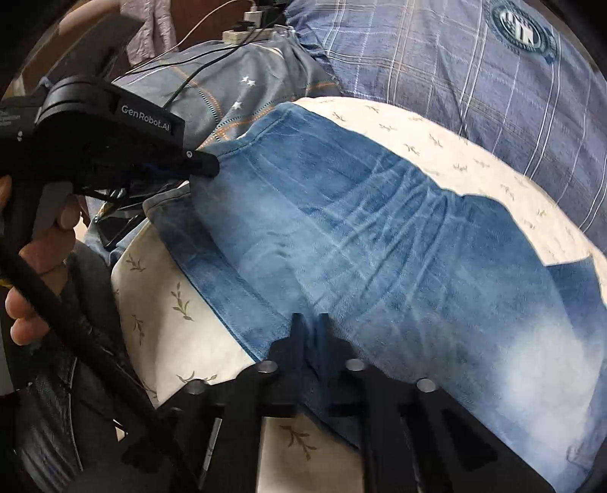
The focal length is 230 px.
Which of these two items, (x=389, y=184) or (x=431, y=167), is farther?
(x=431, y=167)

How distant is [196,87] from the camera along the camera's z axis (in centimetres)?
25.8

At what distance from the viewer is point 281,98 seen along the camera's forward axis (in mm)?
327

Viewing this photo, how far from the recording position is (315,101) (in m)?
0.313

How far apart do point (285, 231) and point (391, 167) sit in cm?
10.5

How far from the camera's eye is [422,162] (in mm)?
220

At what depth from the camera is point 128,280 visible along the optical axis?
144mm

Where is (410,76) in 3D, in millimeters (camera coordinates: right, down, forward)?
(182, -319, 285)

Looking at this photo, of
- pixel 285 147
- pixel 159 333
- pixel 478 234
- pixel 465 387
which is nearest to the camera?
pixel 465 387

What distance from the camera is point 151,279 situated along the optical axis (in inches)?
5.61

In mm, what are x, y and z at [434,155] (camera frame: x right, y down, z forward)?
(153, -124, 229)

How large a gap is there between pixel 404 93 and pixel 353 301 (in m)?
0.392

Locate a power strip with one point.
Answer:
(247, 32)

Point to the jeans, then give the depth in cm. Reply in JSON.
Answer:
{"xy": [379, 235], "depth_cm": 14.7}

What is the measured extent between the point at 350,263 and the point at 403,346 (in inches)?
2.28

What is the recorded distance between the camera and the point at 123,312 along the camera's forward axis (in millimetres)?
132

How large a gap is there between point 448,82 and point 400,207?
1.054ft

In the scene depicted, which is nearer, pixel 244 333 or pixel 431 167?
pixel 244 333

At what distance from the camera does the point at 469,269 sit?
0.133 m
